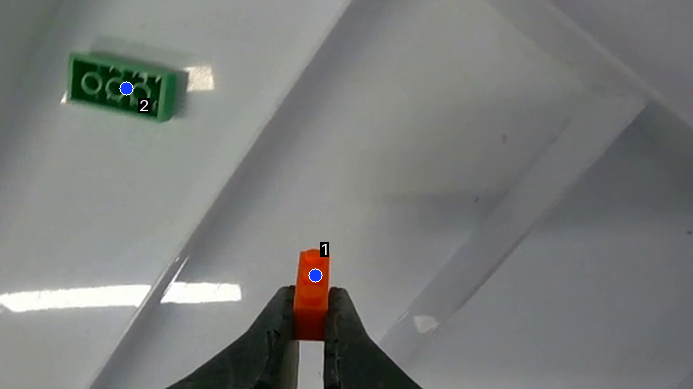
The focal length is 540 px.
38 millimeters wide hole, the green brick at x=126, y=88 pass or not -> Yes.
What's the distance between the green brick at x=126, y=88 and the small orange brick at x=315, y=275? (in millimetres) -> 94
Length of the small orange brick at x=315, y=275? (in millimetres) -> 23
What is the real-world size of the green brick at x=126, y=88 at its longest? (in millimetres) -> 35
